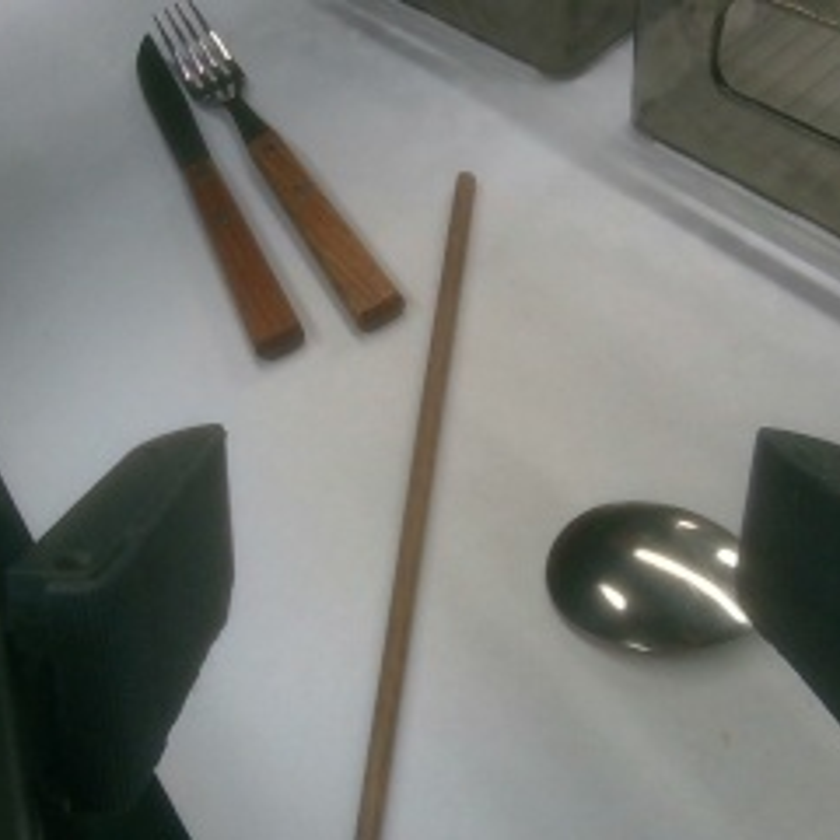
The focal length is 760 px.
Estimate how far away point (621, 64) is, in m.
0.281
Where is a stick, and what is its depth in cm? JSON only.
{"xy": [446, 323], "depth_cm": 23.4}
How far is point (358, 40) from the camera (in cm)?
31.8
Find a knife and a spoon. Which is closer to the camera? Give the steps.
Knife: at (271, 320), depth ≈ 23.7 cm
Spoon: at (642, 568), depth ≈ 18.4 cm
Depths: 18.4 < 23.7
Closer: spoon
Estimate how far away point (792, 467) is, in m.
0.088
